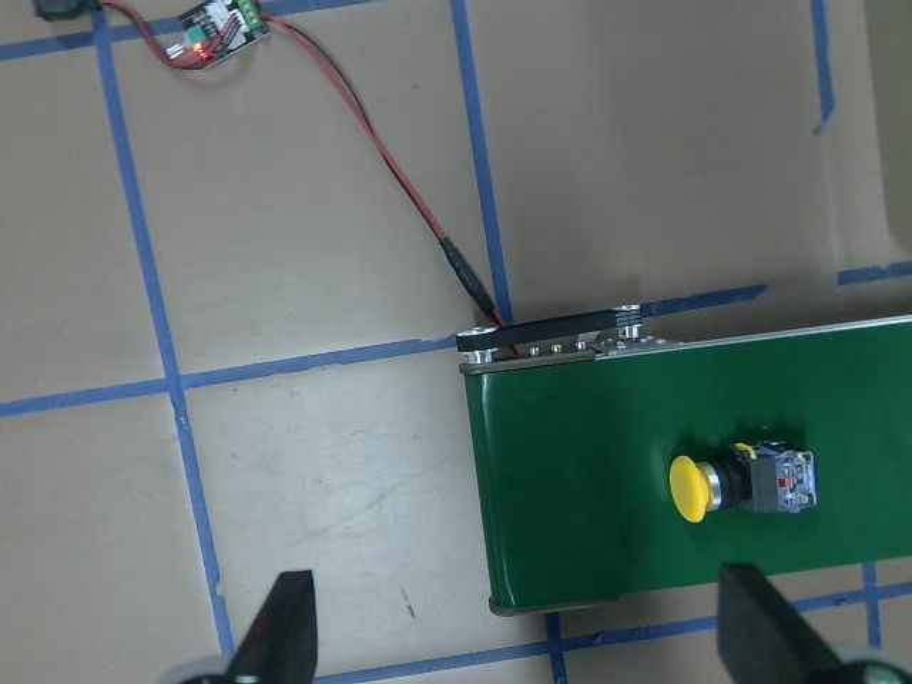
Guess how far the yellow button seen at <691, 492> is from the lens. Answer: Approximately 15.7 inches.
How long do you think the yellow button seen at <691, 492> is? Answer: Approximately 1.6 inches.
